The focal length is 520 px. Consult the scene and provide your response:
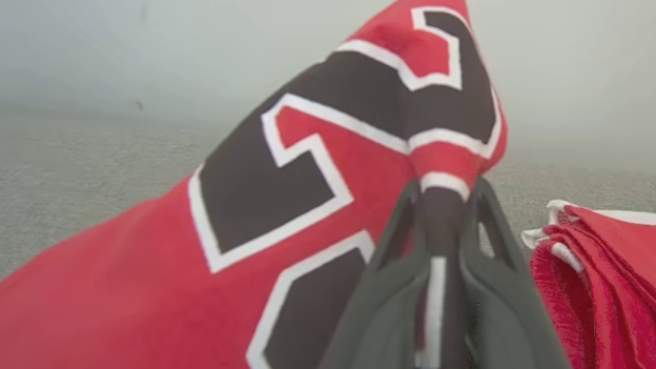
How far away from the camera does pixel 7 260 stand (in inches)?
10.06

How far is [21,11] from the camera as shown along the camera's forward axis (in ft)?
1.489

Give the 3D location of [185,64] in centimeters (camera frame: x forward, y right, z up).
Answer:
(45.4, -11.1, 9.7)

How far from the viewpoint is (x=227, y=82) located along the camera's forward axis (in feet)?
1.502

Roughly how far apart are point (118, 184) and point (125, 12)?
0.642ft

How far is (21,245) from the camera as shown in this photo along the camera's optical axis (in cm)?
26.2

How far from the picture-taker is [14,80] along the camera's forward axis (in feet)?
1.643

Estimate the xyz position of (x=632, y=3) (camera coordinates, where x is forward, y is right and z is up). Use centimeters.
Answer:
(33.5, 21.9, 13.4)

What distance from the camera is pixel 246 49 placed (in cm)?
43.4

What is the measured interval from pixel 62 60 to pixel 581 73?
16.60 inches

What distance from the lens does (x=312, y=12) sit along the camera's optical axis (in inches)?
15.71

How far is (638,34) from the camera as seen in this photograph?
347 millimetres

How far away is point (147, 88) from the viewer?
0.478m

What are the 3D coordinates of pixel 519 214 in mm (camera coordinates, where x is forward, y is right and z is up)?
(270, 104, -17)

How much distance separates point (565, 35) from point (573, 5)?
0.024m
